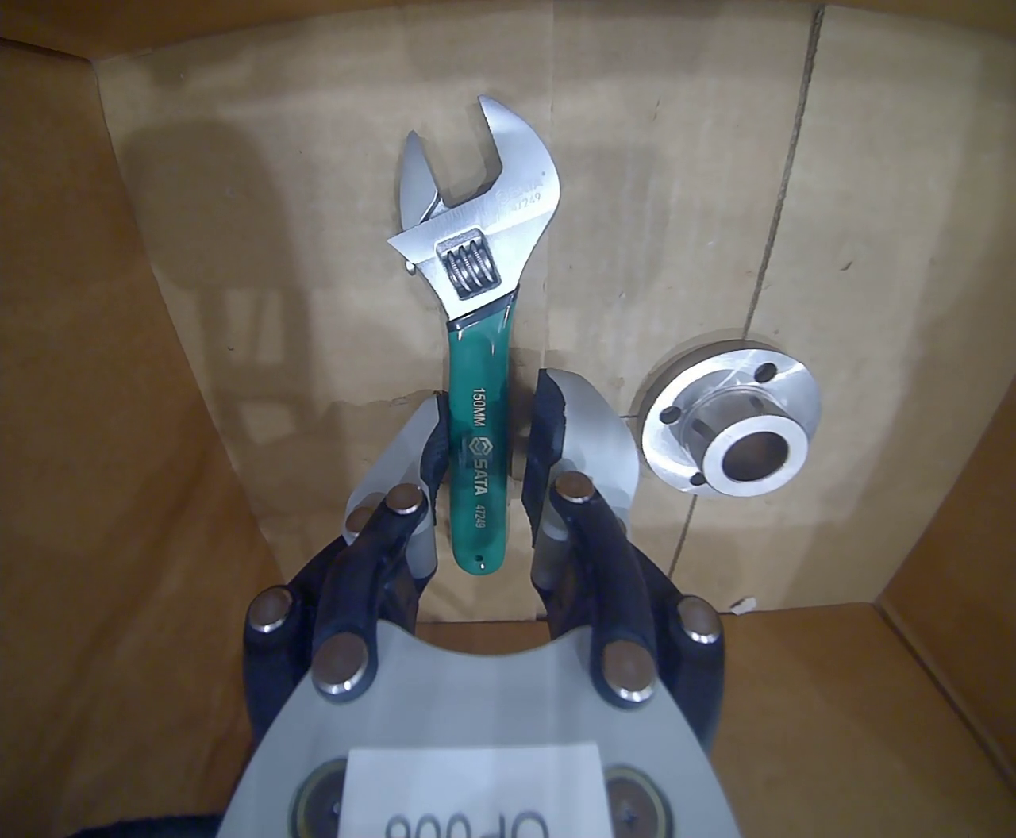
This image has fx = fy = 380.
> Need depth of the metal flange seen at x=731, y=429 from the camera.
4 inches.
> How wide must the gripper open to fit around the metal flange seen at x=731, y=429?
2 inches.
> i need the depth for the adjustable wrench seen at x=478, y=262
4 inches.
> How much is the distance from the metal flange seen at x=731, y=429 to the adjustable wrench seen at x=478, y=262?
3 inches.
